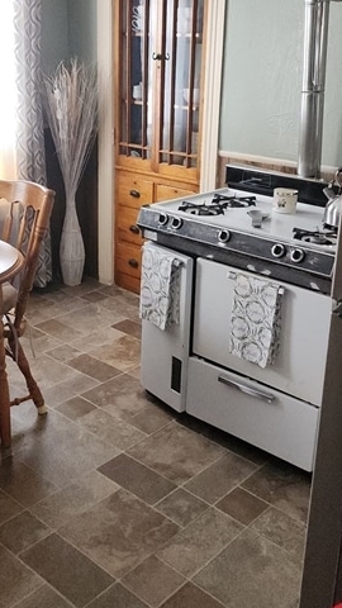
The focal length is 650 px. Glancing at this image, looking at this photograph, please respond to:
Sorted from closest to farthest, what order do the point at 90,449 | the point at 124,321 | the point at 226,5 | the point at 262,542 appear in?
1. the point at 262,542
2. the point at 90,449
3. the point at 226,5
4. the point at 124,321

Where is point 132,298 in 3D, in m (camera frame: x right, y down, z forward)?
(-0.25, -0.04, 4.22)

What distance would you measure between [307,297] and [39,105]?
7.86ft

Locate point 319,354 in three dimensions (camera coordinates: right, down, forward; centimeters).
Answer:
(53, 18, 230)

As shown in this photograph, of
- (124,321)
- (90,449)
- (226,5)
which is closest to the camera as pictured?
(90,449)

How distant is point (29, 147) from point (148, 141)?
72 centimetres

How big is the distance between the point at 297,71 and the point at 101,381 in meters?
1.76

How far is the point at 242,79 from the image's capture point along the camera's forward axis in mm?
3264

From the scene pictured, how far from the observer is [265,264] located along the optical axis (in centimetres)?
238

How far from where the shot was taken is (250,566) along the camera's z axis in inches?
82.5

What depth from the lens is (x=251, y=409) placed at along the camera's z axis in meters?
2.59

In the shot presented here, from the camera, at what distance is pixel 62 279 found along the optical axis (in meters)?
4.44

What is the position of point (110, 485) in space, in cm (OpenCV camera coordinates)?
(-22, 66, 244)

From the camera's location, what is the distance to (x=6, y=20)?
3.66m

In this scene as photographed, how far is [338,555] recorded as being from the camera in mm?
1228

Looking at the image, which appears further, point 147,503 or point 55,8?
point 55,8

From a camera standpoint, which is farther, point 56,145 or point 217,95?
point 56,145

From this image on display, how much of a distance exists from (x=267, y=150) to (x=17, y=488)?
6.50 feet

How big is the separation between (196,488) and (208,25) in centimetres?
232

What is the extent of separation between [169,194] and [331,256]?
1813mm

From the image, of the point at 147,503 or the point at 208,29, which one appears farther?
the point at 208,29

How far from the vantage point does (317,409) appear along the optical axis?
2.37 m

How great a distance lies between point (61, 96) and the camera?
380cm
